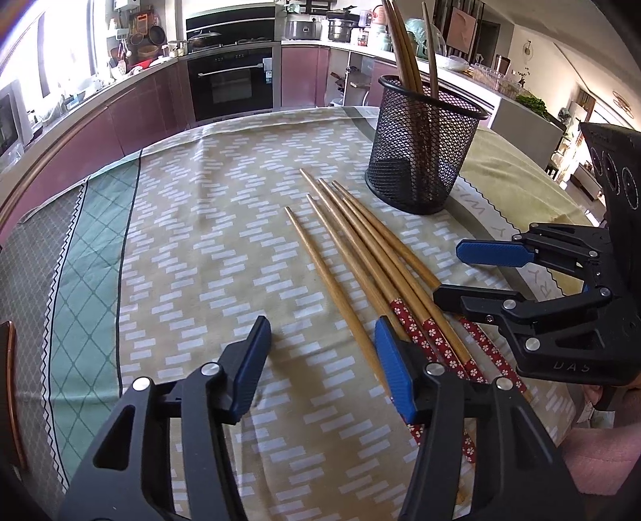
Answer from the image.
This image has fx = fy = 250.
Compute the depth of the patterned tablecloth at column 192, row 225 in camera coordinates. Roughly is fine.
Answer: Around 17 centimeters.
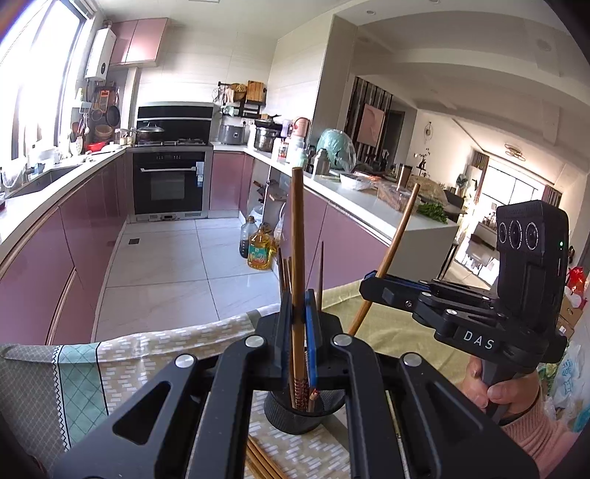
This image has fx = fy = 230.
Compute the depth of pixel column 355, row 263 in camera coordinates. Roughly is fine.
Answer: Around 92 centimeters.
